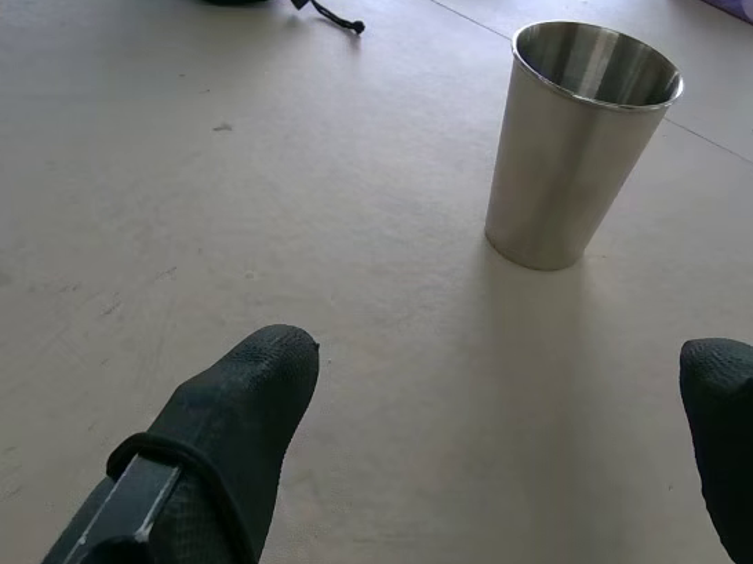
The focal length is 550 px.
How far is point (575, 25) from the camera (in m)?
0.204
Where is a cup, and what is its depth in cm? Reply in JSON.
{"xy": [582, 144], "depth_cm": 18.4}
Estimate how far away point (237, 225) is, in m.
0.215
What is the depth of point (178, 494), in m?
0.059
